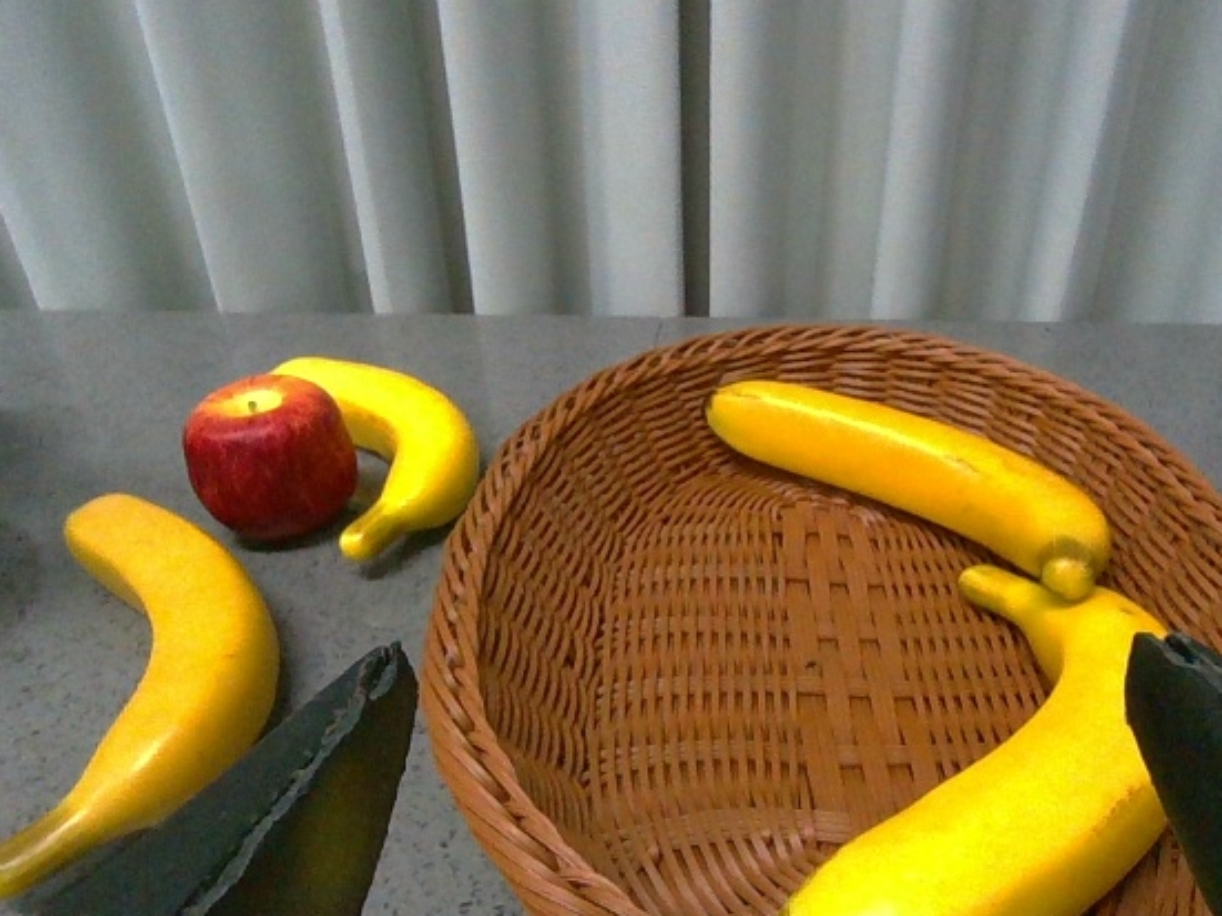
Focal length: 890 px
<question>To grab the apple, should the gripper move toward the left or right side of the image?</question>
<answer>left</answer>
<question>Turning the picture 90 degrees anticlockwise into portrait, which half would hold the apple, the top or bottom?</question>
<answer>bottom</answer>
